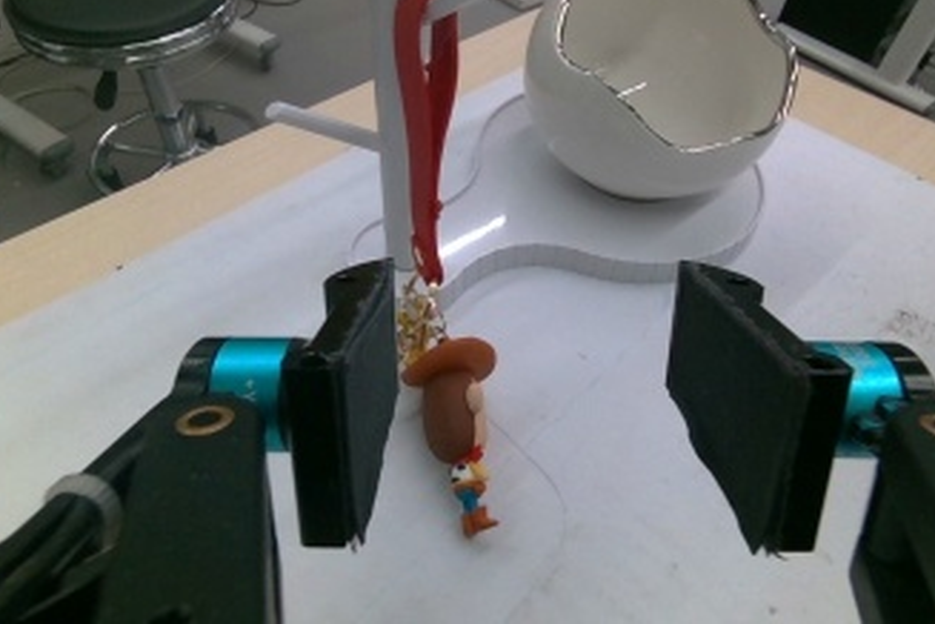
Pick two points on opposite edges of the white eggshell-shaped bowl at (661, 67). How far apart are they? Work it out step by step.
True size ≈ 12.3 cm
Opposite edges: (541, 15), (769, 140)
Size in pixels = sqrt((769 - 541)^2 + (140 - 15)^2) = 260 px
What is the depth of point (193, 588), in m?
0.049
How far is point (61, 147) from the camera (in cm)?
129.0
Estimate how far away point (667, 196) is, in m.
0.315
